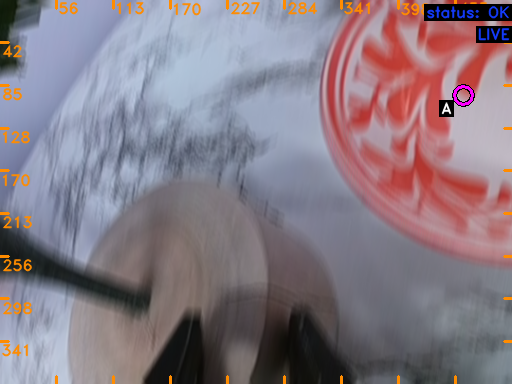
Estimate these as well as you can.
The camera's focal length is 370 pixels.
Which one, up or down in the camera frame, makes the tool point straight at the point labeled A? up
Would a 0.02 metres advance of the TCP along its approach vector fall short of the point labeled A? yes
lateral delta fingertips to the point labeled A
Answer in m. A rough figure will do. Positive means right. 0.08
